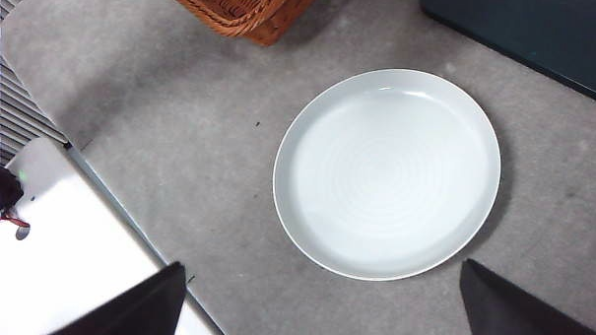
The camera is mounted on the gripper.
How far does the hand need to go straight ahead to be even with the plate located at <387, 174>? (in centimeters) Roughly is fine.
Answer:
24 cm
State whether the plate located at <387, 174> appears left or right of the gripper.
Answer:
right
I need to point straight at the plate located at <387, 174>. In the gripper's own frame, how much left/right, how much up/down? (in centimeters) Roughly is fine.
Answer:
5 cm to the right, then 7 cm down
